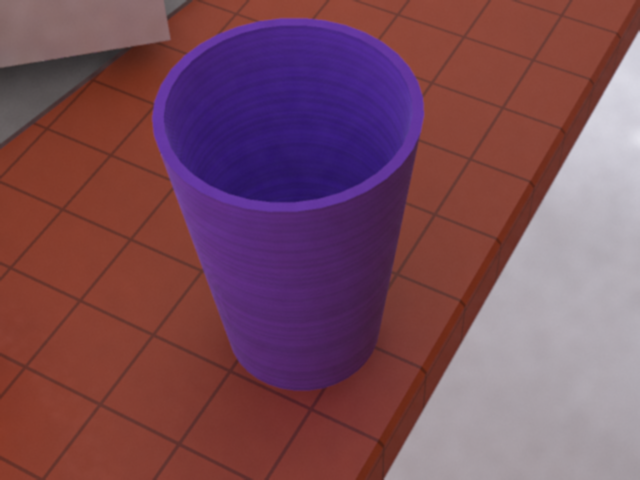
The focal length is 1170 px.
the cup how wide
(in m) 0.066 meters
From the camera, how far is the cup? (in m) 0.364 meters
